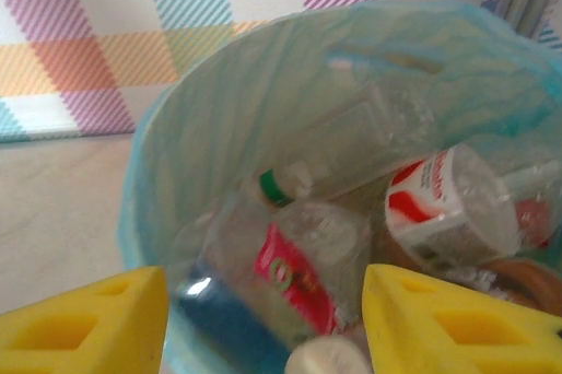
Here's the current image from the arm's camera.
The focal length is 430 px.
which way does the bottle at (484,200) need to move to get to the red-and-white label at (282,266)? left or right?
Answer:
Left
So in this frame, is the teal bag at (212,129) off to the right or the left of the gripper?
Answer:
Left
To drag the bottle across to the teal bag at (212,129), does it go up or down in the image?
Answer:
Up
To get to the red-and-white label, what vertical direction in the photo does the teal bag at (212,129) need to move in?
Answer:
Down
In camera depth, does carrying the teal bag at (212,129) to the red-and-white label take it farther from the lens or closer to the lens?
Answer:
Closer
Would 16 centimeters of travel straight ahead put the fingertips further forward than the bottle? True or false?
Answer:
True
